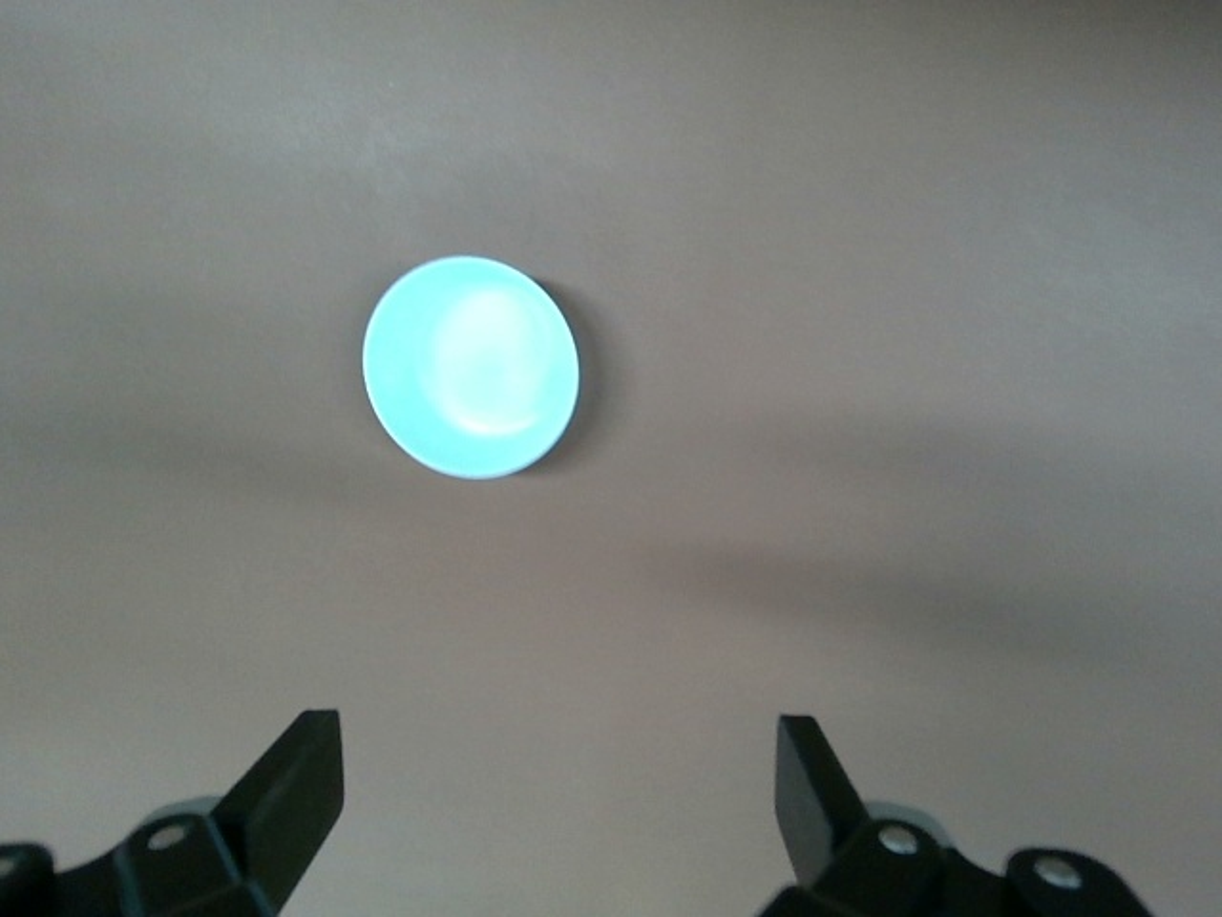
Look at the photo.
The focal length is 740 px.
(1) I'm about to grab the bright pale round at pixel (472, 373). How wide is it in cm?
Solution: 11.8
